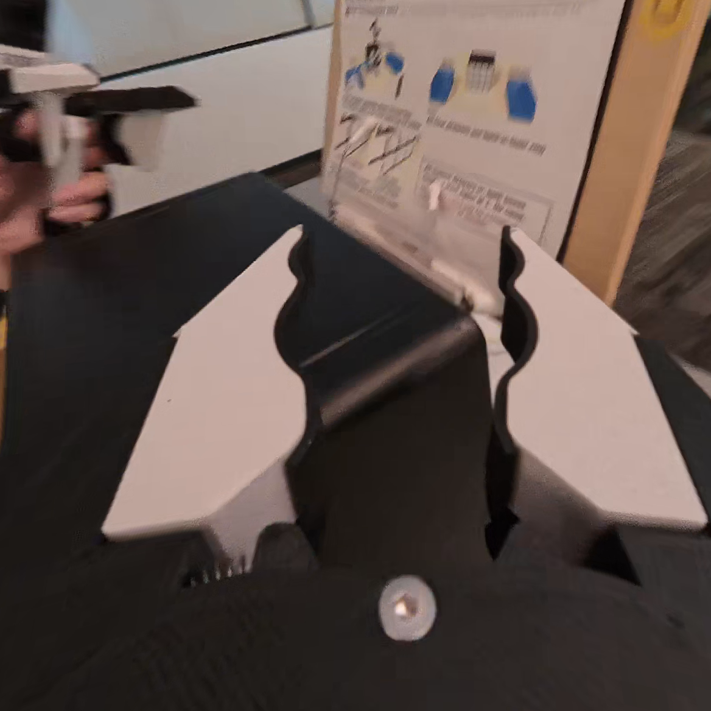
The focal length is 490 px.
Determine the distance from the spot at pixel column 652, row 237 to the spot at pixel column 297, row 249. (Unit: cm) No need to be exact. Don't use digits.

two hundred one centimetres

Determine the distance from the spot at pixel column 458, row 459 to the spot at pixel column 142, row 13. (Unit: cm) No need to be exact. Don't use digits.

three hundred six centimetres

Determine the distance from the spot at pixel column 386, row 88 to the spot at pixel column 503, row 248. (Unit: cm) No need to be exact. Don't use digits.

thirty-one centimetres

